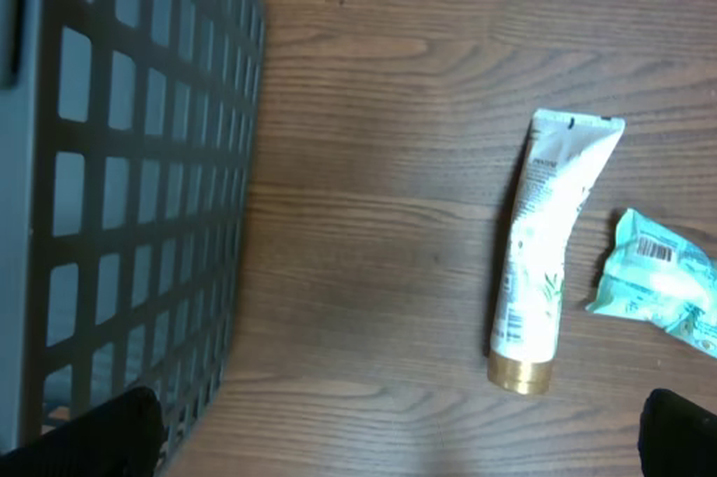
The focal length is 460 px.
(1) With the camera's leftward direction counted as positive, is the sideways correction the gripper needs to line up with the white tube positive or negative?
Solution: Negative
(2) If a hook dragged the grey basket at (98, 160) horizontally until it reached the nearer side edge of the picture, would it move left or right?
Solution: Left
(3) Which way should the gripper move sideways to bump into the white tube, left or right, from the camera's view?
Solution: Right
